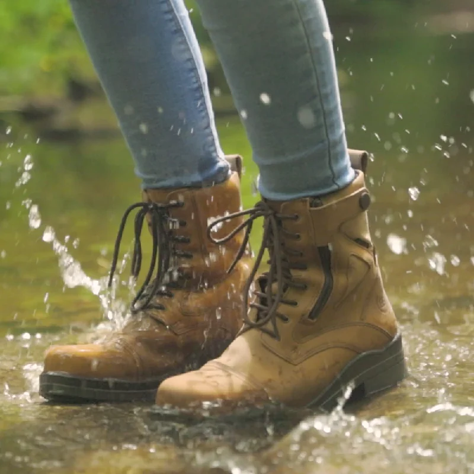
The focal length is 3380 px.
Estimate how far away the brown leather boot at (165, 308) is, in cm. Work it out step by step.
Endpoints: (238, 154), (98, 401)
Physical span ≈ 28.4 cm
Apparent span = √((238 - 98)² + (401 - 154)²) = 284 px
Depth = focal length · physical span / apparent span = 3380 · 28.4 / 284 = 338.0 cm
